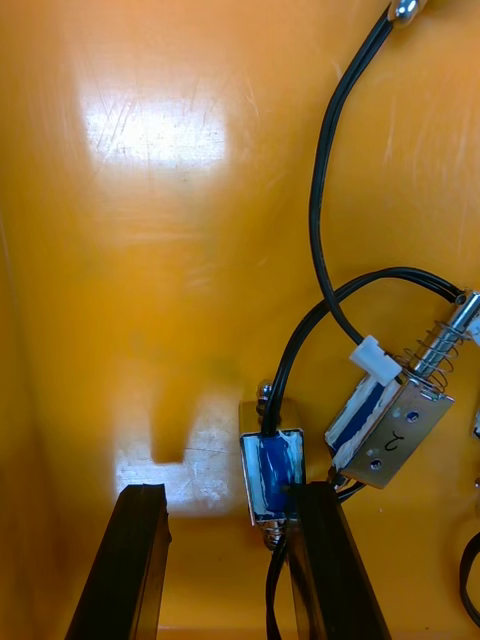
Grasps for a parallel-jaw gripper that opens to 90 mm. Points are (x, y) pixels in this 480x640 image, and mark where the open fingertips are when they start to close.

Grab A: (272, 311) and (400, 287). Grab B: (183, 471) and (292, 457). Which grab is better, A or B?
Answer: A

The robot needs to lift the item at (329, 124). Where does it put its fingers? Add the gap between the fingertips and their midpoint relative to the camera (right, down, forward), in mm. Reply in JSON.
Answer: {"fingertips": [[279, 273], [381, 264]], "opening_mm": 22, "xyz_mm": [22, -9, 87]}

